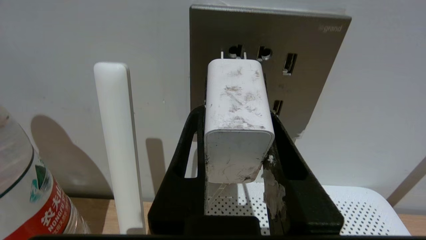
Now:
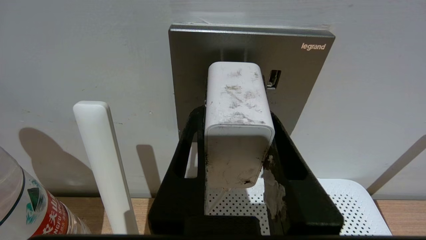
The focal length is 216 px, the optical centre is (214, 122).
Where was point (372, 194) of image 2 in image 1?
[393, 205]
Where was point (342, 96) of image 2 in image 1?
[358, 88]
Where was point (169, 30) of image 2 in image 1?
[191, 7]
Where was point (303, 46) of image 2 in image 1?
[318, 28]
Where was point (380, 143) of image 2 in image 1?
[398, 144]
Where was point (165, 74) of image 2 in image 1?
[181, 59]
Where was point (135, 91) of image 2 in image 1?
[150, 77]
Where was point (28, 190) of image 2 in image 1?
[36, 166]
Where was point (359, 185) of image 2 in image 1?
[378, 194]
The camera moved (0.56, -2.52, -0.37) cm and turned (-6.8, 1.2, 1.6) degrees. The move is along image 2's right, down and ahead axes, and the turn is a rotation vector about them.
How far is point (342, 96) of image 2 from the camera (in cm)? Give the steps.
Same point in image 1: (358, 88)
Lens distortion: small
Without the rotation = (358, 88) rotated by (6.8, -1.2, -1.6) degrees = (354, 58)
Disparity in y = 58 - 96 = -38 px
Pixels from centre = 58 - 122 = -64 px
Depth = (focal length * move down - pixels from centre * move ahead) / disparity = (216 * (-2.52) - (-64) * (-0.37)) / (-38) = (-544.32 - 23.68) / (-38) = -568 / (-38) = 14.9 cm
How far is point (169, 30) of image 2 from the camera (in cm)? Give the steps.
Same point in image 1: (191, 7)
Lens distortion: small
Without the rotation = (191, 7) rotated by (6.8, -1.2, -1.6) degrees = (181, -28)
Disparity in y = -28 - 30 = -58 px
Pixels from centre = -28 - 122 = -150 px
Depth = (focal length * move down - pixels from centre * move ahead) / disparity = (216 * (-2.52) - (-150) * (-0.37)) / (-58) = (-544.32 - 55.5) / (-58) = -599.82 / (-58) = 10.3 cm
